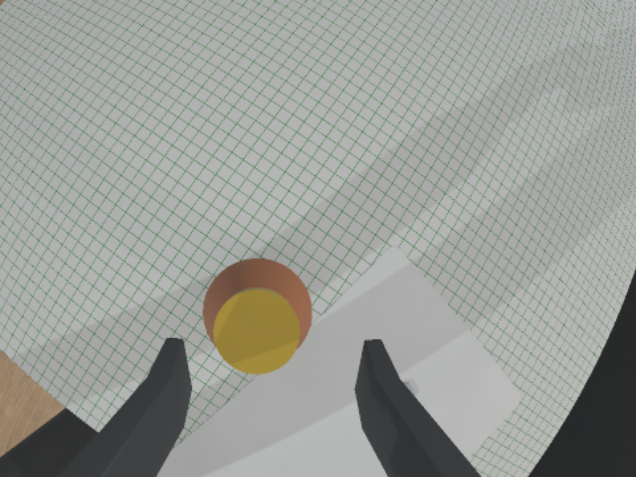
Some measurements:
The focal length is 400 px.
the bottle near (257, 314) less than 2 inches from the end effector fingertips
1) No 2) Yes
2
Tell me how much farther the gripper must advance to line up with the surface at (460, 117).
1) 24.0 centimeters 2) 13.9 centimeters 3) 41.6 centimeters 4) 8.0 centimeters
1
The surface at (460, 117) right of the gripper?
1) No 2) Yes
2
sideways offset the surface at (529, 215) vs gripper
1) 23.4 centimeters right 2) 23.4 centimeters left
1
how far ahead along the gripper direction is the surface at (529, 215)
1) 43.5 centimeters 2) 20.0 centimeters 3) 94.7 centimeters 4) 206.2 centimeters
2
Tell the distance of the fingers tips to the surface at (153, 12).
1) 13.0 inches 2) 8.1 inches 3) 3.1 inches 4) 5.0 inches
1
